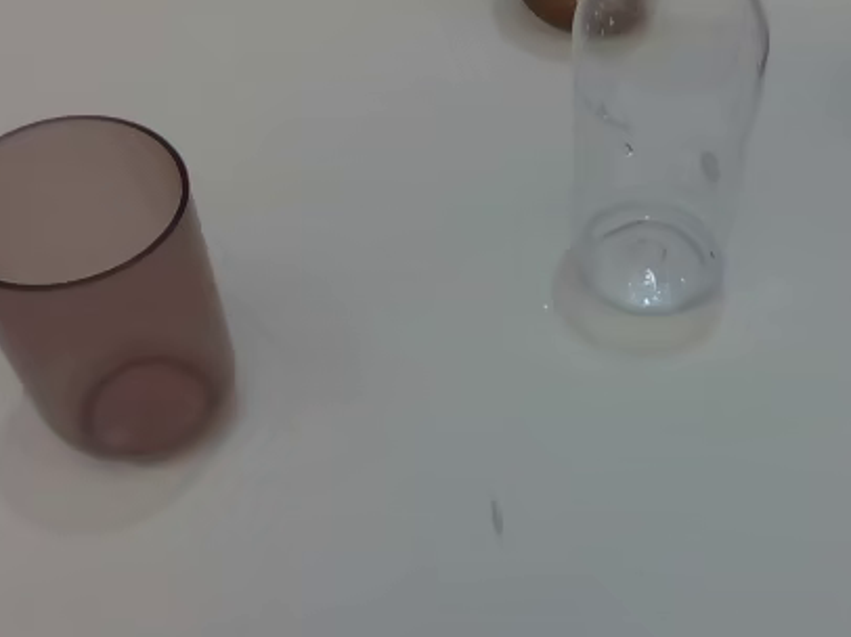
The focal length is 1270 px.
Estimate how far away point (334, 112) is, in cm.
52.9
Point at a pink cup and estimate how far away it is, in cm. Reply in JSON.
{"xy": [89, 286], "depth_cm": 34.7}
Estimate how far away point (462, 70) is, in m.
0.548
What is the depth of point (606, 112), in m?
0.401
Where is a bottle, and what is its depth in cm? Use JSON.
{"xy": [665, 103], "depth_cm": 40.1}
